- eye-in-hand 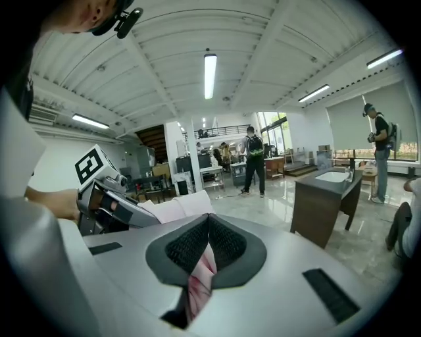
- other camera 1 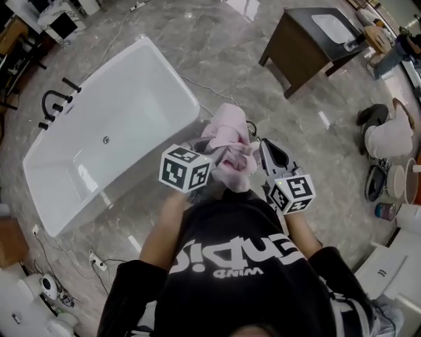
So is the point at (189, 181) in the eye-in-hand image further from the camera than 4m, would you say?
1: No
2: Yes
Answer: 1
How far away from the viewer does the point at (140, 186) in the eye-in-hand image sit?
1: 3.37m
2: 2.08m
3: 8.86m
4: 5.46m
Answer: 1
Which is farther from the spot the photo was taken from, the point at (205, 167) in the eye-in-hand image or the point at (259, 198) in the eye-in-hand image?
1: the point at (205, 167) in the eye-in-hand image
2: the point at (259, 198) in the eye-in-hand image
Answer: 1
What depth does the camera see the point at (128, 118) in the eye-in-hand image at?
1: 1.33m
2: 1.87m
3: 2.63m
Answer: 3
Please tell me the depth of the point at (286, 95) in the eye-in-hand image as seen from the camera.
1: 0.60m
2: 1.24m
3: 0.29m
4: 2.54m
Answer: 4
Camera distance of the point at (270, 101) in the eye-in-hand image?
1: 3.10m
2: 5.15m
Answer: 1
